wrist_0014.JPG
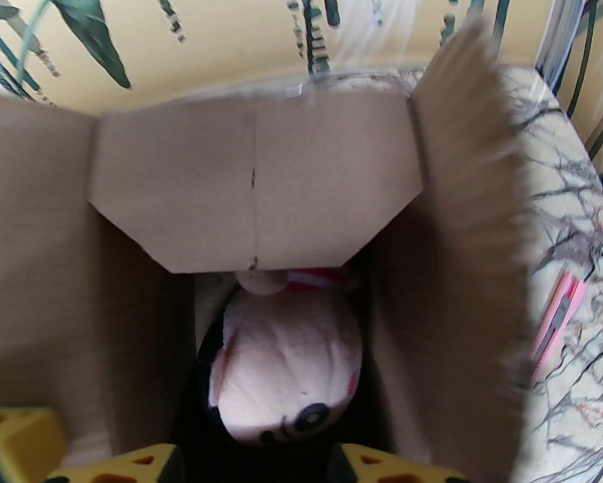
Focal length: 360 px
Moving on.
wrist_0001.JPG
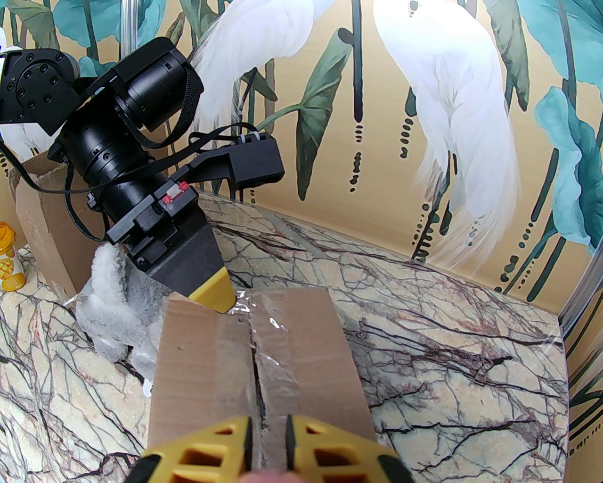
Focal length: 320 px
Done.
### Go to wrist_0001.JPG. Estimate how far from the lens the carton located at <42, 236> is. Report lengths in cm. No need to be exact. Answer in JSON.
{"result_cm": 33}

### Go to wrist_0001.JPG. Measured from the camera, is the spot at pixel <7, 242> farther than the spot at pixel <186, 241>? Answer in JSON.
{"result": true}

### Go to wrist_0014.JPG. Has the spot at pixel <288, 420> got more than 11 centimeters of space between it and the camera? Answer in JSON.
{"result": true}

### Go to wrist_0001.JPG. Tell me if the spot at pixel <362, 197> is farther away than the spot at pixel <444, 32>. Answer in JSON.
{"result": true}

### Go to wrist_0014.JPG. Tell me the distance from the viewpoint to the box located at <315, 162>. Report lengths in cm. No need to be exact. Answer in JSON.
{"result_cm": 12}

